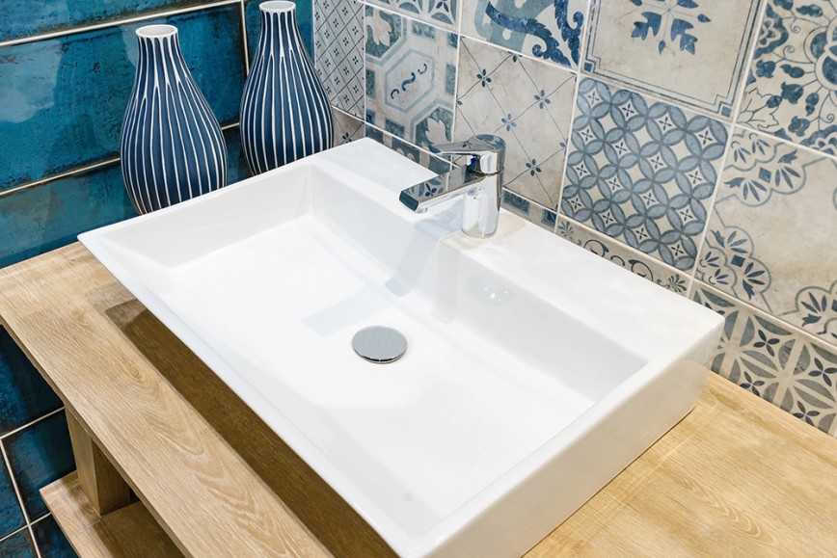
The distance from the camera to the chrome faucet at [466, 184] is 139.3 cm.
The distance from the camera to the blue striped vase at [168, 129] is 151.9 cm.
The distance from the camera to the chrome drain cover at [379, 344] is 141.5 cm.
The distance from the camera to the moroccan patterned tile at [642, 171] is 138.3 cm.
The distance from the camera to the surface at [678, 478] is 128.3 cm.
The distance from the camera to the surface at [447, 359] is 140.9 cm.
